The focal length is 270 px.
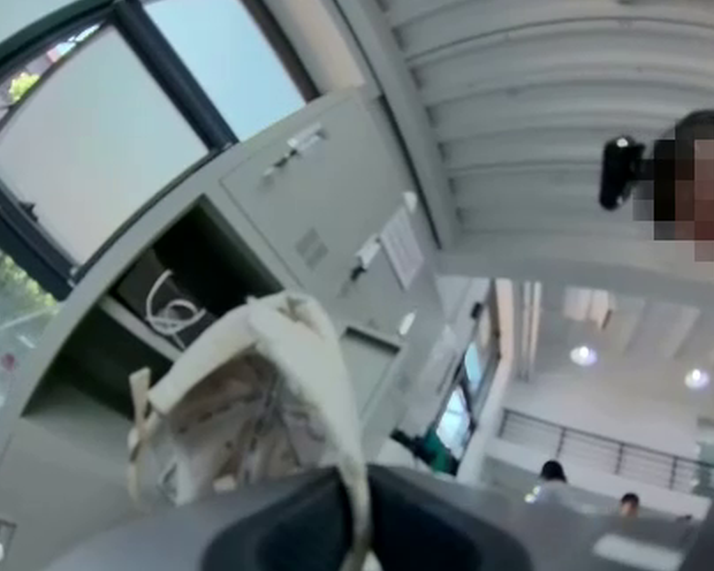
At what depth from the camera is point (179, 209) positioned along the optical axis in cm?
34.9

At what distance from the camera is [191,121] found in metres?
0.96

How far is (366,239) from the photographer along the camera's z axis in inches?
26.09

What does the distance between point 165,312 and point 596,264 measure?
192.2 centimetres

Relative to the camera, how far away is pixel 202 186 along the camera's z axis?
1.224 ft

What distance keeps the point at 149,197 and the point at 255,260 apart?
2.606 feet

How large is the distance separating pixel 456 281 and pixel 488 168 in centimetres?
105.7

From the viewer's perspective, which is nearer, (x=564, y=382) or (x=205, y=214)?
(x=205, y=214)

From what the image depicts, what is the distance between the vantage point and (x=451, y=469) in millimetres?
1979

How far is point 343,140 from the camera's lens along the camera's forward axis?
58.7 centimetres

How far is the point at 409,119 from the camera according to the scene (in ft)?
4.61

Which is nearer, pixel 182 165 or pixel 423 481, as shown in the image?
pixel 423 481

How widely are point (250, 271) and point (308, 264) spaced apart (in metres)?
0.12

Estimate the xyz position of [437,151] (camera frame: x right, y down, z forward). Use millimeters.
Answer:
(505, -870, 1624)

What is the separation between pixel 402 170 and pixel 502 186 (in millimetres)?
657

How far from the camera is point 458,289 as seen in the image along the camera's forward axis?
2393mm

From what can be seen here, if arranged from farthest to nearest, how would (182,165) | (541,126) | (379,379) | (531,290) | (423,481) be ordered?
(531,290) → (541,126) → (182,165) → (379,379) → (423,481)

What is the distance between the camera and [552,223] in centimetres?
154.8

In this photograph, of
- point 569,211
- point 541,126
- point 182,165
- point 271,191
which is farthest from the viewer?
point 569,211

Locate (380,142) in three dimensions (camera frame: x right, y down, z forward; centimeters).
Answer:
(6.2, -38.2, 68.4)

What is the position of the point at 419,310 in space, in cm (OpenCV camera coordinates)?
(21.5, 8.2, 89.3)

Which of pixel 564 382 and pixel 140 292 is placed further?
pixel 564 382

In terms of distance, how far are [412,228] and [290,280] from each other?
465 mm
